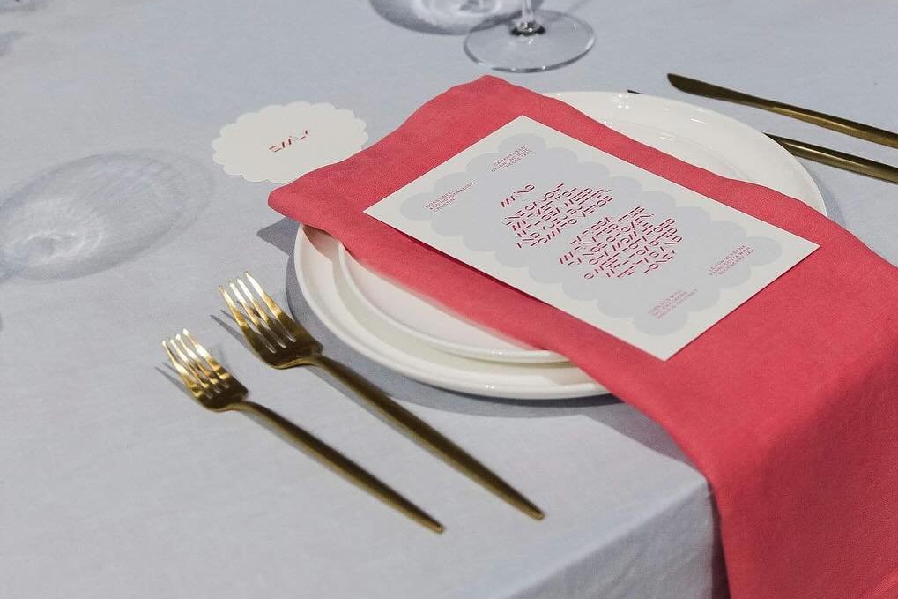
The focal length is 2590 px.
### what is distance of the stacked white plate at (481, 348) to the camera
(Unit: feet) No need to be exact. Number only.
4

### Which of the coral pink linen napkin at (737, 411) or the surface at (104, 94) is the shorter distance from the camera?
coral pink linen napkin at (737, 411)

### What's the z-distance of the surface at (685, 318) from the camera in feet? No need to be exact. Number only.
4

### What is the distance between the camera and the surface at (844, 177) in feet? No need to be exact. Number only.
4

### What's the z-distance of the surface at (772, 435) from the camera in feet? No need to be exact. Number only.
4

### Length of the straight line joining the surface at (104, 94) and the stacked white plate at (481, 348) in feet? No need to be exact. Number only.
1

